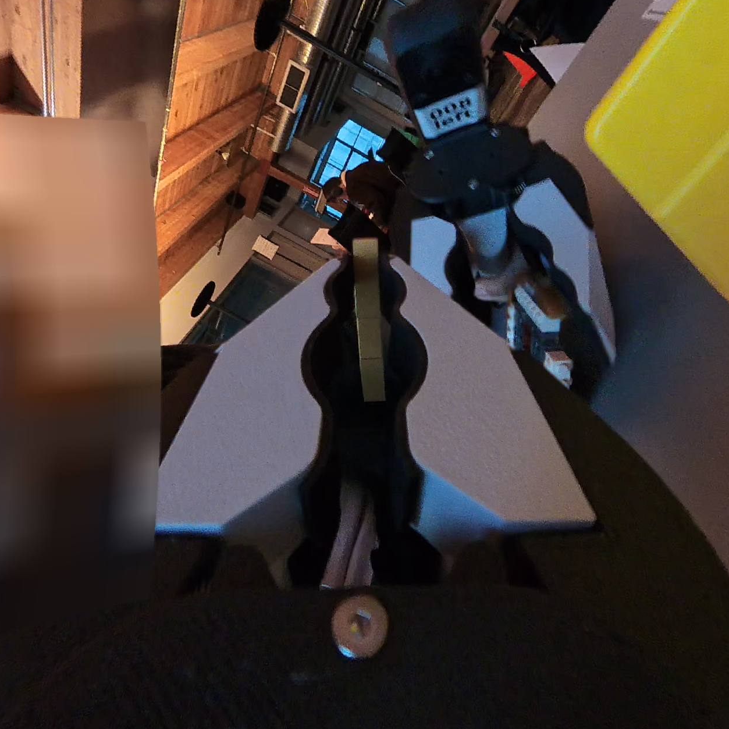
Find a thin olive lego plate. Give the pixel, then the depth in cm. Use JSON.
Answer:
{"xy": [367, 322], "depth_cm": 14.3}

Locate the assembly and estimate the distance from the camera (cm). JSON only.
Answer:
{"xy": [533, 301], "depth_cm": 23.2}

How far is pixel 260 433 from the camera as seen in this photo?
80mm

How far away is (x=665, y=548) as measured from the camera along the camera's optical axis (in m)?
0.065

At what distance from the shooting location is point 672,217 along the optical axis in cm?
10.4

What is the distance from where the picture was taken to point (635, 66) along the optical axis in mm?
90

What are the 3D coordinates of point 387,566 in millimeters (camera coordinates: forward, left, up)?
(315, -14, -123)

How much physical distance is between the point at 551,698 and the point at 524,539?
0.019 m

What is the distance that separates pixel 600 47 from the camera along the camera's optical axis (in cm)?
46.9

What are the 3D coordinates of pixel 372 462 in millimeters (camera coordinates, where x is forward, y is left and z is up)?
(410, -6, -79)

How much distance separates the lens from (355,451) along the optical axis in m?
0.417

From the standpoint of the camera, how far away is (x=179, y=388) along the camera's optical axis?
3.47 inches

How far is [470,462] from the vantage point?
0.246ft
